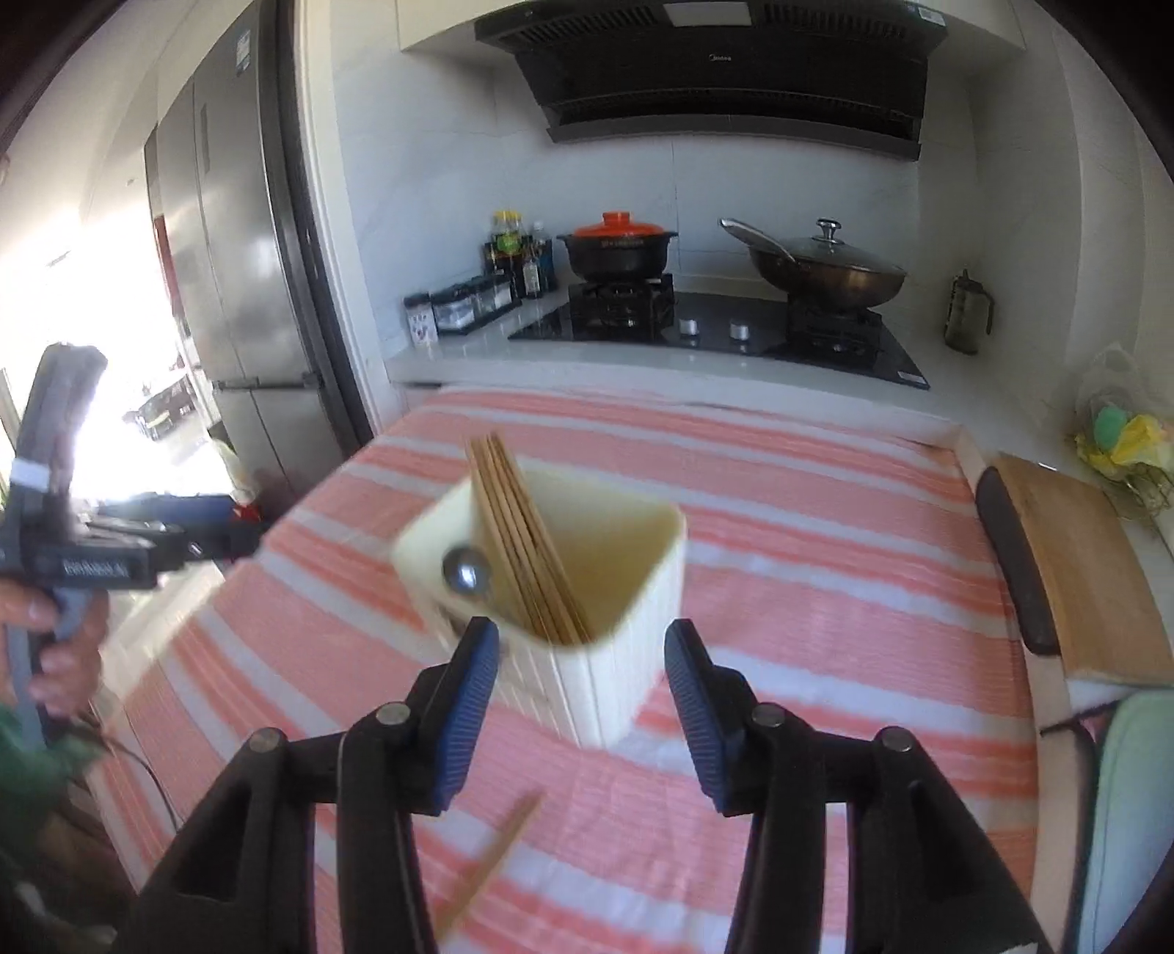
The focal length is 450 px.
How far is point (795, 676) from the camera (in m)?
0.29
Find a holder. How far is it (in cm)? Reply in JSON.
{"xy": [587, 587], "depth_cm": 33.0}
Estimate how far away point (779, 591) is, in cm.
35.9
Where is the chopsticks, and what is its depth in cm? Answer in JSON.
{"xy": [525, 536], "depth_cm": 31.6}
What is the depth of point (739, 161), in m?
0.79
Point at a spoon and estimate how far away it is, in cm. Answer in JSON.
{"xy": [467, 569], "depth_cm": 31.6}
